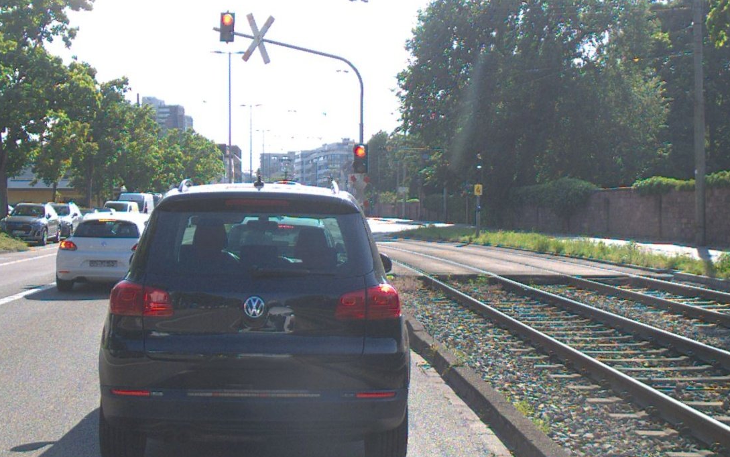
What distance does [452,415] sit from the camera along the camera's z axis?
8350 millimetres

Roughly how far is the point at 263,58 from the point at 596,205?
25776 mm

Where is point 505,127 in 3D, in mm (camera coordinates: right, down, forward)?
(8847, -6019, 68328)

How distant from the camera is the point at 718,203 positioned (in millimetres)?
36441

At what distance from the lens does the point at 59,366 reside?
10305mm

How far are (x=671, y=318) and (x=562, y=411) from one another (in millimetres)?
7741

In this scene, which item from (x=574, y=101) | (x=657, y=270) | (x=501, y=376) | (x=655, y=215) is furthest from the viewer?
(x=574, y=101)

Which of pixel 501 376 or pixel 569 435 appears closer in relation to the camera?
pixel 569 435

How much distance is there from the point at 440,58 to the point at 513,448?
214 ft

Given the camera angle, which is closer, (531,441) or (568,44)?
(531,441)

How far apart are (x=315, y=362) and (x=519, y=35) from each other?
216 ft

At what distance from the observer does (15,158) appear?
50484mm

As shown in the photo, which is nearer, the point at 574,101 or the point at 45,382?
the point at 45,382

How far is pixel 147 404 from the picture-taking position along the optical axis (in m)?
5.70

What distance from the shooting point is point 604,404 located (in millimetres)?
8828

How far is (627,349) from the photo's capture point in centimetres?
1242

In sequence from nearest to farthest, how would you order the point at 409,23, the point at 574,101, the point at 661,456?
the point at 661,456 → the point at 574,101 → the point at 409,23

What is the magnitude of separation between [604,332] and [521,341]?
1.65 m

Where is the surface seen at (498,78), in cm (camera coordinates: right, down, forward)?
(850, -913, 6933)

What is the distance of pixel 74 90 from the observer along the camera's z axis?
48.9m

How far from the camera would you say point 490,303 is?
18.3 meters

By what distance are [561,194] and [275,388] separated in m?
49.8

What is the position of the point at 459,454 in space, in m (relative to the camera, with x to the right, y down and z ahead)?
(0.60, 1.37, 6.93)
